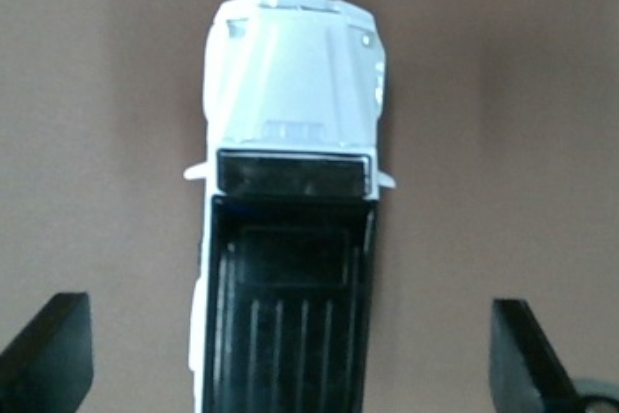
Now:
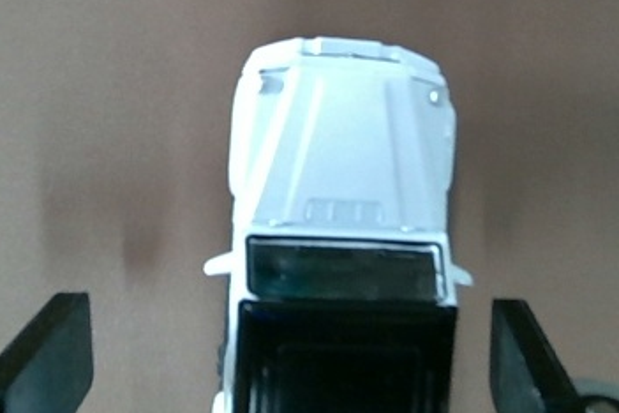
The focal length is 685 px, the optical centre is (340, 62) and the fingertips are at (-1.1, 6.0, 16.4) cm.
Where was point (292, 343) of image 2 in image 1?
[251, 226]
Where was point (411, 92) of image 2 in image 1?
[348, 37]
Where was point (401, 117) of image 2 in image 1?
[339, 56]
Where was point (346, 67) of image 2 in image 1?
[296, 17]
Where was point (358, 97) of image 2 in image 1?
[305, 41]
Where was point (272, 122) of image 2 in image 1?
[237, 61]
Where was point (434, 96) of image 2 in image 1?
[366, 39]
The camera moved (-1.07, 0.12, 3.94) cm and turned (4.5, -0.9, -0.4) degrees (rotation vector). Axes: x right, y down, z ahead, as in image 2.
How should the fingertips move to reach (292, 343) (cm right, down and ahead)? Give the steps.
In image 1: (251, 226)
Lens distortion: small
With the camera's turn undone = (251, 226) rotated by (-4.5, 0.9, 0.4) degrees = (259, 283)
Shift in y = 283 − 343 = -60 px
Pixels from centre = 283 − 62 = 221 px
Depth = (focal length × move down − pixels from centre × move ahead) ÷ shift = (685 × 0.12 − 221 × 3.94) ÷ (-60) = (82.2 − 870.74) ÷ (-60) = -788.54 ÷ (-60) = 13.1 cm
Right of the camera = (x − centre x) × depth ÷ focal length = (292 − 340) × 13.1 ÷ 685 = -0.9 cm
Down from the camera = (y − centre y) × depth ÷ focal length = (343 − 62) × 13.1 ÷ 685 = 5.4 cm
From the fingertips = (right, down, depth) − fingertips = (-0.9, 5.4, 13.1) − (-1.1, 6.0, 16.4) = (0.2, -0.6, -3.3) cm
Would closing now pinch that exact spot? maybe
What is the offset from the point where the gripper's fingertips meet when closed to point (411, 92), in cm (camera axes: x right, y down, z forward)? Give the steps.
In image 1: (348, 37)
Lens distortion: small
With the camera's turn undone = (348, 37) rotated by (-4.5, 0.9, 0.4) degrees = (359, 91)
Shift in x = 359 − 411 = -52 px
Pixels from centre = 359 − 340 = 19 px
Depth = (focal length × move right − pixels from centre × move ahead) ÷ shift = (685 × (-1.07) − 19 × 3.94) ÷ (-52) = (-732.95 − 74.86) ÷ (-52) = -807.81 ÷ (-52) = 15.5 cm
Right of the camera = (x − centre x) × depth ÷ focal length = (411 − 340) × 15.5 ÷ 685 = 1.6 cm
Down from the camera = (y − centre y) × depth ÷ focal length = (92 − 62) × 15.5 ÷ 685 = 0.7 cm
From the fingertips = (right, down, depth) − fingertips = (1.6, 0.7, 15.5) − (-1.1, 6.0, 16.4) = (2.7, -5.3, -0.9) cm
Would closing now pinch that exact spot? no
